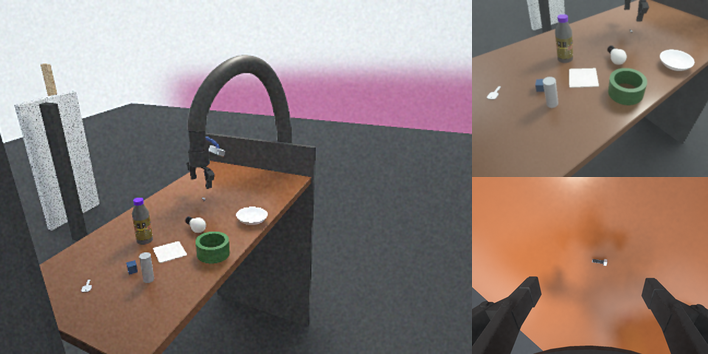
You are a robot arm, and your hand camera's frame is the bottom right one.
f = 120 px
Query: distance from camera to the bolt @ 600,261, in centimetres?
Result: approx. 17.6 cm
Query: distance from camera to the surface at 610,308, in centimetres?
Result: approx. 22.8 cm
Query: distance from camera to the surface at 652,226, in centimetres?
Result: approx. 15.9 cm
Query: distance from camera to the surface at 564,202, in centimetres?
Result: approx. 14.8 cm
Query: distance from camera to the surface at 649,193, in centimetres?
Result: approx. 14.3 cm
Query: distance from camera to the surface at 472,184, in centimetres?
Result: approx. 14.1 cm
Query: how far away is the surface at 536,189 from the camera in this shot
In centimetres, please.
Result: approx. 14.2 cm
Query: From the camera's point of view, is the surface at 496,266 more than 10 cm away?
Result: yes
